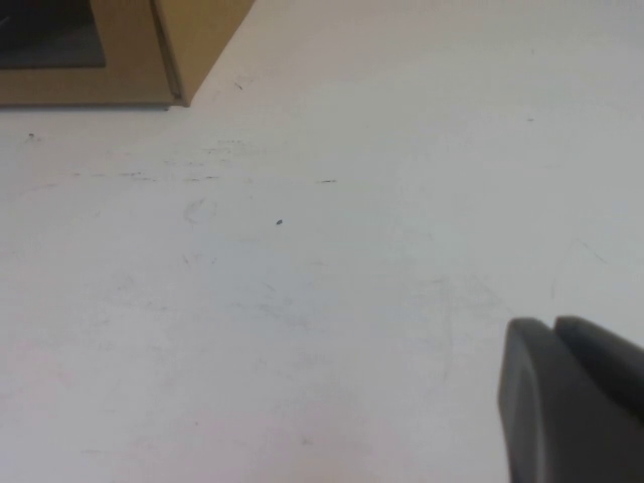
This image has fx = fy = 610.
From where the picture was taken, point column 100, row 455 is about 26 centimeters away.
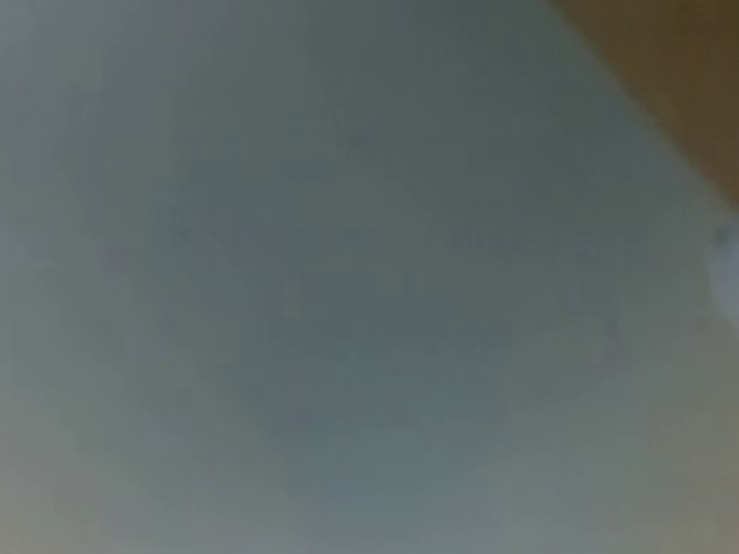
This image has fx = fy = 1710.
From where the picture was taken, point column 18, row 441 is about 24 centimeters away.
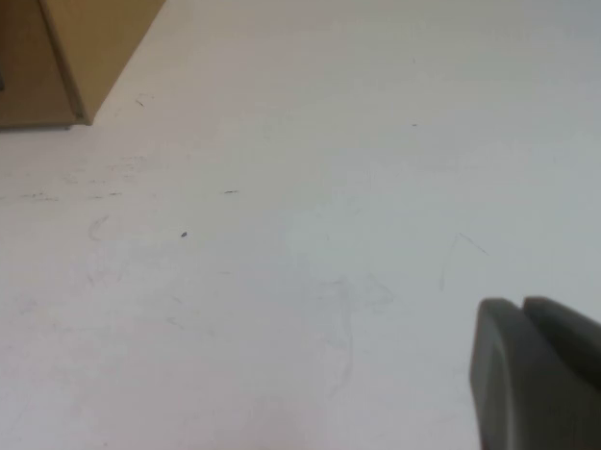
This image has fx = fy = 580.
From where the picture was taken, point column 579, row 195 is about 36 centimeters away.
